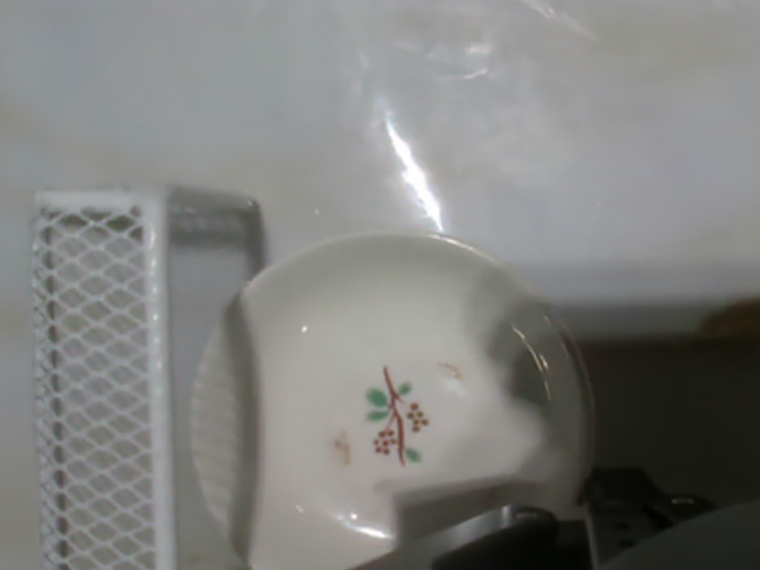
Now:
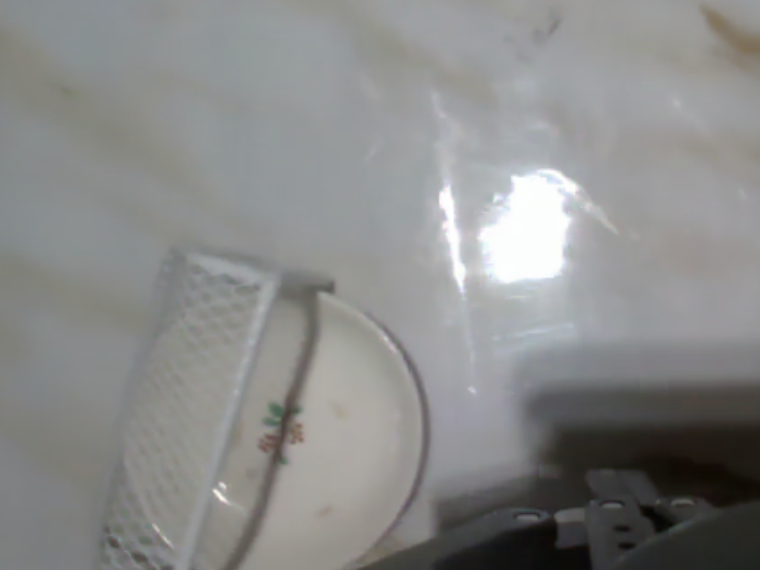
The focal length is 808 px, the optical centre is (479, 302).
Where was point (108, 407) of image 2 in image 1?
[19, 443]
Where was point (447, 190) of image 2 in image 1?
[368, 47]
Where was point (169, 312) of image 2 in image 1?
[34, 290]
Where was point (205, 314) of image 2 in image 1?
[77, 274]
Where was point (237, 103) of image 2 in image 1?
[63, 6]
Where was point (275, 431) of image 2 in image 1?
[238, 413]
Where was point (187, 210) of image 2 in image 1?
[41, 165]
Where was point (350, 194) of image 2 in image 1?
[245, 86]
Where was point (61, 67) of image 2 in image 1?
out of view
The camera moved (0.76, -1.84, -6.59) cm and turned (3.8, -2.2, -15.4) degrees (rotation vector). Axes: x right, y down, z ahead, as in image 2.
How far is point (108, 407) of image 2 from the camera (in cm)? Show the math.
Same point in image 1: (19, 443)
Lens distortion: small
With the camera's turn undone = (19, 443) rotated by (-3.8, 2.2, 15.4) degrees = (28, 372)
Shift in x = 28 - 108 = -80 px
Pixels from centre = 28 - 479 = -451 px
Depth = (focal length * move right - pixels from centre * move ahead) / shift = (808 * 0.76 - (-451) * (-6.59)) / (-80) = (614.08 - 2972.09) / (-80) = -2358.01 / (-80) = 29.5 cm
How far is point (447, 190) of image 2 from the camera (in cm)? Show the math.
Same point in image 1: (368, 47)
Lens distortion: small
With the camera's turn undone = (368, 47) rotated by (-3.8, 2.2, 15.4) degrees = (464, 89)
Shift in y = 89 - 190 = -101 px
Pixels from centre = 89 - 302 = -213 px
Depth = (focal length * move down - pixels from centre * move ahead) / shift = (808 * (-1.84) - (-213) * (-6.59)) / (-101) = (-1486.72 - 1403.67) / (-101) = -2890.39 / (-101) = 28.6 cm
